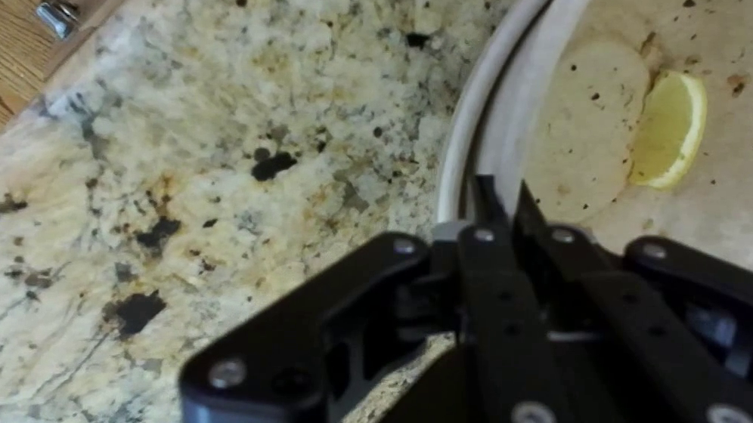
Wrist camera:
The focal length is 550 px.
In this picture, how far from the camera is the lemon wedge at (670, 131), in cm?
Approximately 24.8 cm.
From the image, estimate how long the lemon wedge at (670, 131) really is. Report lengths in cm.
Approximately 5.3 cm.
